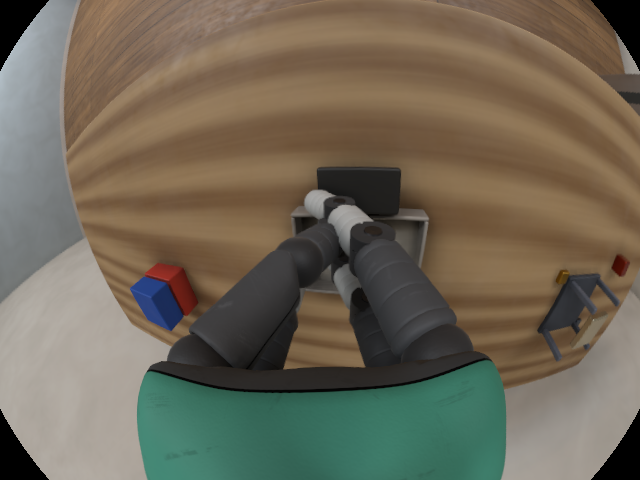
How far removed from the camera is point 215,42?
0.114 metres

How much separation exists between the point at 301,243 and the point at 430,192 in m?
0.113

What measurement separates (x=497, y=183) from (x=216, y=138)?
22.7 centimetres

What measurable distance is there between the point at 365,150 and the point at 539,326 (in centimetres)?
31.0

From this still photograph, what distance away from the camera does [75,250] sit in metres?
1.469

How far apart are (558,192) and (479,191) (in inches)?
3.71

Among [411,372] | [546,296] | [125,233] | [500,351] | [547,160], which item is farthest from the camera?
[125,233]

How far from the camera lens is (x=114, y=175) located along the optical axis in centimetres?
20.1

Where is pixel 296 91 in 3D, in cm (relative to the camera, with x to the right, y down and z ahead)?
(-1.6, -10.4, 12.8)

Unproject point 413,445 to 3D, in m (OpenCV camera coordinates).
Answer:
(0.013, 0.029, 0.019)

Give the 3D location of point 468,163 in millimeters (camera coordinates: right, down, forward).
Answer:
(106, -54, 123)

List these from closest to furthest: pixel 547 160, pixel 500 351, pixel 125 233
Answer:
1. pixel 547 160
2. pixel 500 351
3. pixel 125 233

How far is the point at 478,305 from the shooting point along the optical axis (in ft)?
0.565

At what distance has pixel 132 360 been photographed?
1.666 feet

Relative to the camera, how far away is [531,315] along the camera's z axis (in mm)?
162

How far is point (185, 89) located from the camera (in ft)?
0.449

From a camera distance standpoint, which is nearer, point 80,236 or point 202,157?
point 202,157

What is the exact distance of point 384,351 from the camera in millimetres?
75

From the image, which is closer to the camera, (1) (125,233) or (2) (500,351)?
(2) (500,351)

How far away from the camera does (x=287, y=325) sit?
93 millimetres

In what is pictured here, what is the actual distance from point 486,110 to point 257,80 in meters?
0.168

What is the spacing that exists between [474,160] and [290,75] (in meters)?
0.144

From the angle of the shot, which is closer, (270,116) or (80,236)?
(270,116)
